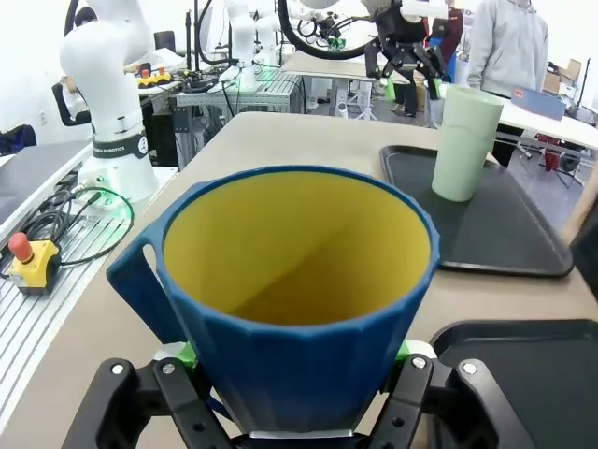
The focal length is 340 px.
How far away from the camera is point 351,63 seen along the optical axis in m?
1.764

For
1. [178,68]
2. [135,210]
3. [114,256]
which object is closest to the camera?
[114,256]

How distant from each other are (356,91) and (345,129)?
3521 mm

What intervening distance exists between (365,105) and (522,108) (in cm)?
241.9

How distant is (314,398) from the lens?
0.075 m

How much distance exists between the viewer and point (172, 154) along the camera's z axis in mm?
2201

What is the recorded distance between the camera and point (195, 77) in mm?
1808

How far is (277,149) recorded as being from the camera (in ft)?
1.969

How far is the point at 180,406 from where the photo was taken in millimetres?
77

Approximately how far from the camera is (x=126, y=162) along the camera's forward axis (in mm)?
631

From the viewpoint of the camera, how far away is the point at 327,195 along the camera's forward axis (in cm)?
11.8

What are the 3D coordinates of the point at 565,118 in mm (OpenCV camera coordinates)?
(1436, -612, 1344)

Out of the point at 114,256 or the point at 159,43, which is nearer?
the point at 114,256

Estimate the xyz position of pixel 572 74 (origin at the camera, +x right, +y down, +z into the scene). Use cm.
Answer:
(314.2, -181.2, 265.5)

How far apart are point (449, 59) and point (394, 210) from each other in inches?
144.08

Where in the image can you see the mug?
(294, 291)

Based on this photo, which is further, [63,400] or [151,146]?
[151,146]

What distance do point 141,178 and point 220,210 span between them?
2.140ft
